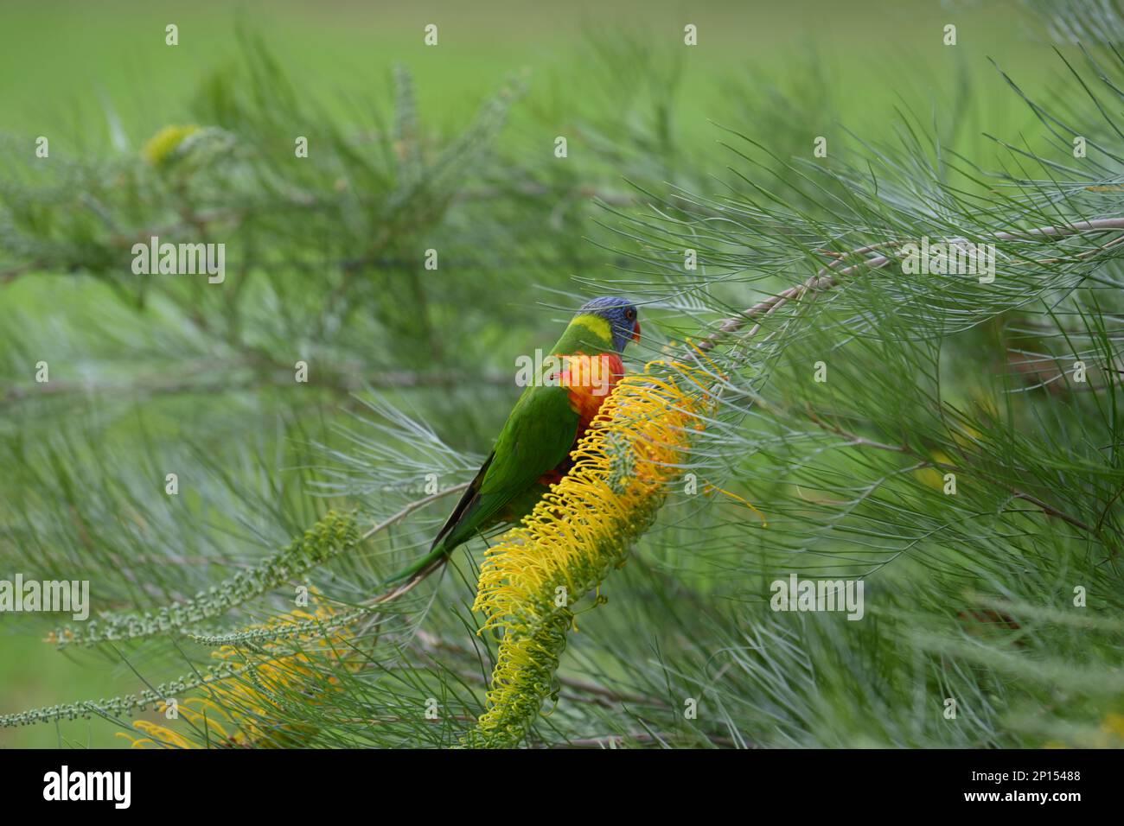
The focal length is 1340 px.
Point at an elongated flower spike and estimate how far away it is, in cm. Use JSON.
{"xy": [580, 537], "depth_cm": 86.6}
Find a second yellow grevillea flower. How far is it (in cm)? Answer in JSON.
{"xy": [258, 689], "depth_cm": 93.3}
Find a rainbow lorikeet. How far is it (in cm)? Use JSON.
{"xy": [542, 426], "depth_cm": 99.4}
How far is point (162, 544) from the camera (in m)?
1.228
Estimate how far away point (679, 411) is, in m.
0.875
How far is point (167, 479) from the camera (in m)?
1.291
